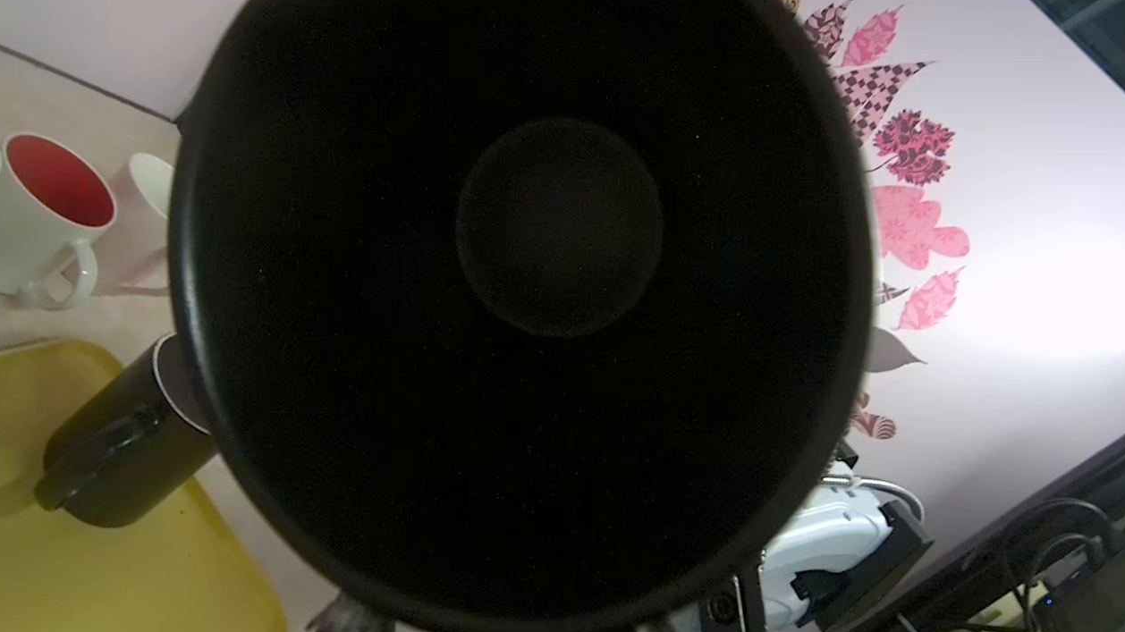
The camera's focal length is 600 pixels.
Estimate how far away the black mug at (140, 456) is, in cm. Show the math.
Physical size ≈ 7.3 cm
Edges: (90, 400), (172, 492)
Apparent size = √((172 - 90)² + (492 - 400)²) = 123 px
Distance = focal length × physical size / apparent size = 600 × 7.3 / 123 = 35.6 cm
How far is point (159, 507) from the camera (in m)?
0.433
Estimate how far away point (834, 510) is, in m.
0.382
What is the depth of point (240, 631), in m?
0.426
